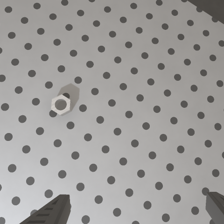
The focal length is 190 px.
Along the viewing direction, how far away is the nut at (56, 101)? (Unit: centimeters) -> About 41.4 cm.
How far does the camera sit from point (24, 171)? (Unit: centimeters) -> About 40.4 cm from the camera.
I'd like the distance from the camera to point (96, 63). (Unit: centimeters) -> That's 44.4 cm.
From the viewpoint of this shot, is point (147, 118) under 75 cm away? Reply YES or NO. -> YES
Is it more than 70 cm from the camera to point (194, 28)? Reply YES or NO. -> NO
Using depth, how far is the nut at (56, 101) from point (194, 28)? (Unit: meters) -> Estimated: 0.374 m.
